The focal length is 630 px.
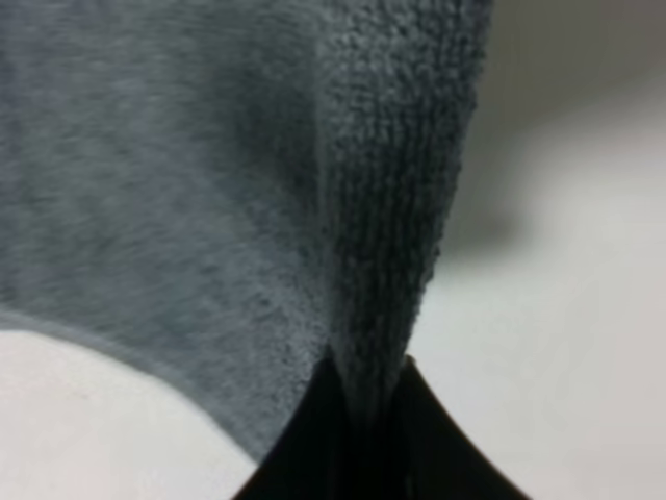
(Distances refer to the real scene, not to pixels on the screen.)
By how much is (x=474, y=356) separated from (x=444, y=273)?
1.16 inches

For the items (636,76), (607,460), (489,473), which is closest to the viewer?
(489,473)

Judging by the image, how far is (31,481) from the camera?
24.1 cm

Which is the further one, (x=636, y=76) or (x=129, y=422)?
(x=129, y=422)

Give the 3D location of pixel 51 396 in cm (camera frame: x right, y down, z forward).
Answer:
(-10.3, 5.1, 22.9)

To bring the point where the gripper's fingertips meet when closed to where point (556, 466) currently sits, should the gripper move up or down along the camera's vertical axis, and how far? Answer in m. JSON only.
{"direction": "down", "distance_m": 0.039}

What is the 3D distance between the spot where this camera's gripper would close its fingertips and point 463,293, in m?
0.08

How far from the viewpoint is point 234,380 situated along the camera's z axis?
219mm

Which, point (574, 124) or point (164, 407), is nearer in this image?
point (574, 124)

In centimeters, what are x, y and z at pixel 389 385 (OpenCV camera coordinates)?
(0.9, 2.2, 10.6)

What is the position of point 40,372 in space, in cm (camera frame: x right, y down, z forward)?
(-10.7, 4.3, 22.9)

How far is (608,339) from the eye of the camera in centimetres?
19.3

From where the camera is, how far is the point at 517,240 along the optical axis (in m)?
0.19

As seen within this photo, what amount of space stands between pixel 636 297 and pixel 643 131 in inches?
1.91

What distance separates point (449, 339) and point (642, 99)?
87 mm

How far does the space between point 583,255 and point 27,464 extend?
210 mm

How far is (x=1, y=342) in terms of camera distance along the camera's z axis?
228 millimetres

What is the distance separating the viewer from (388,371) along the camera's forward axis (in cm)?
10.5

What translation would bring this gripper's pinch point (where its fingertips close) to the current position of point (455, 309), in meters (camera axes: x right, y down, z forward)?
(0.033, -0.013, 0.072)

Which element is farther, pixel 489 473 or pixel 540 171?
pixel 540 171

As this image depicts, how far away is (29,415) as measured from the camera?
0.23 m

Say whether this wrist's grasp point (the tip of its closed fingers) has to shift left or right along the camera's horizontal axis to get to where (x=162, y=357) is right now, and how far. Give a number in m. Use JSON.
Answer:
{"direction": "left", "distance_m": 0.066}

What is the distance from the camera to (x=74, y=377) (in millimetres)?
227

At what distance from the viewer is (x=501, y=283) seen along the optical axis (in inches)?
7.54

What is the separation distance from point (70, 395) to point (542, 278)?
0.550 ft

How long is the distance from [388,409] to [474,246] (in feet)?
0.31

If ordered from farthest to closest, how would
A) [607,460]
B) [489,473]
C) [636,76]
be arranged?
[607,460] → [636,76] → [489,473]
